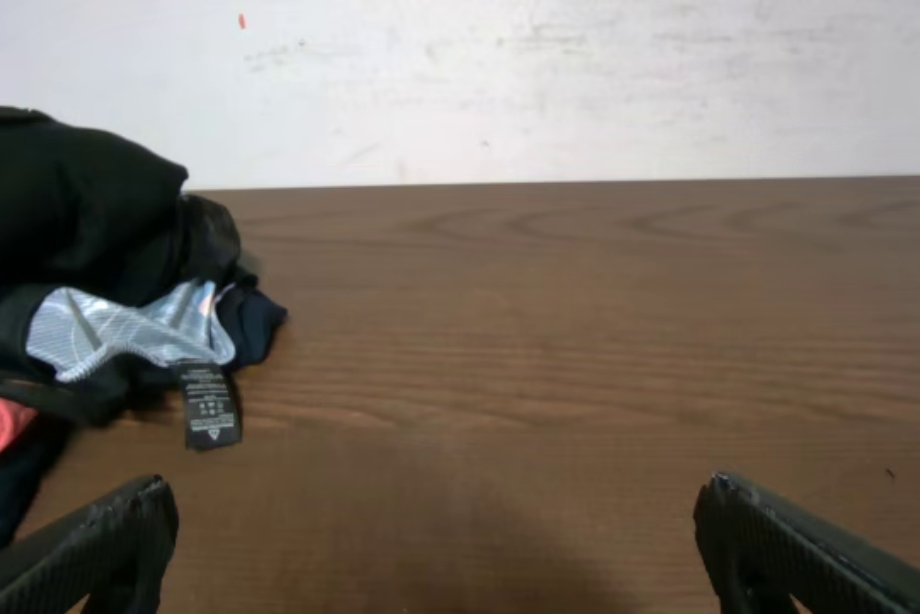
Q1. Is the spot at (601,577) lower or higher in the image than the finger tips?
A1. lower

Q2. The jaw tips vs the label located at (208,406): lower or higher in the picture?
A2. lower

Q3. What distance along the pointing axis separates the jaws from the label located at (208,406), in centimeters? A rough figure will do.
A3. 18cm

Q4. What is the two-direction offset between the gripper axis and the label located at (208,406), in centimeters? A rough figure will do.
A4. left by 13cm / down by 11cm

